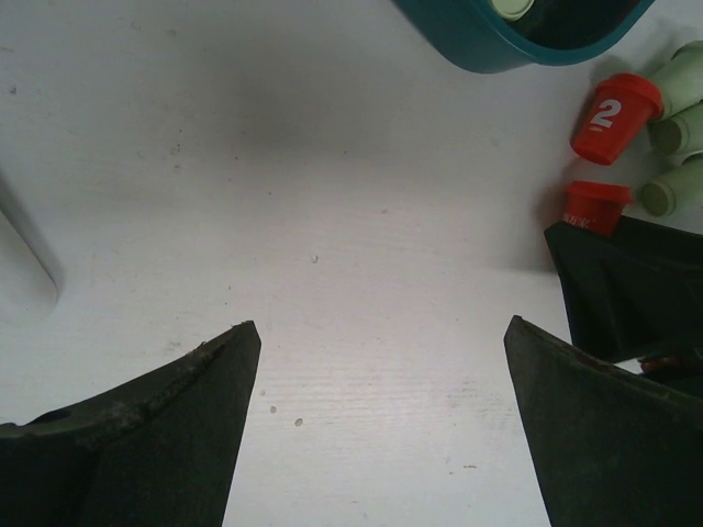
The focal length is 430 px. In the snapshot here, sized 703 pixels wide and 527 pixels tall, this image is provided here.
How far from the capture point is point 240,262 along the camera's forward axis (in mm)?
215

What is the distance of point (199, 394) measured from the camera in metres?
0.10

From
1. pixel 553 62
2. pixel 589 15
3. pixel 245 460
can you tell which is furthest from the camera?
pixel 245 460

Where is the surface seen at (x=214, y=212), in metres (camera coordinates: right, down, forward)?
(-0.067, -0.026, 0.208)

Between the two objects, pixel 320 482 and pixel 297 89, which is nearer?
pixel 297 89

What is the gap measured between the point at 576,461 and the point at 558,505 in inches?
0.64

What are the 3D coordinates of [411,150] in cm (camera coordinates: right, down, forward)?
(3.1, -6.1, 23.0)

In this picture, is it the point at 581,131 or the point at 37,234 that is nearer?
the point at 37,234

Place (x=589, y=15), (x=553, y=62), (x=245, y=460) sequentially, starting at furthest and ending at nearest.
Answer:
(x=245, y=460) → (x=589, y=15) → (x=553, y=62)

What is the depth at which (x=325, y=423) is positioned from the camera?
242 mm

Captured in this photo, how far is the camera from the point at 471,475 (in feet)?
0.91

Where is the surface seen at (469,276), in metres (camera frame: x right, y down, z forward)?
(0.069, 0.006, 0.252)

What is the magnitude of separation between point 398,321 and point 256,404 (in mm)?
89

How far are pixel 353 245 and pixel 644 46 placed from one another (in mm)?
218

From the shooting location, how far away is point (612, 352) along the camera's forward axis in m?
0.20

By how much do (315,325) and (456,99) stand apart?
0.14 m

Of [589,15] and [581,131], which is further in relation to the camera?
[581,131]

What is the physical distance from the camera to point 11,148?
181 millimetres

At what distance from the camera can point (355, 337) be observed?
0.24 meters

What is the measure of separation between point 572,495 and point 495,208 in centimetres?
18.0

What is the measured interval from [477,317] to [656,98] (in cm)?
15.3

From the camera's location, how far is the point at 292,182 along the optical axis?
0.708 feet

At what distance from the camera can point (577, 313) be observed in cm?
21.3
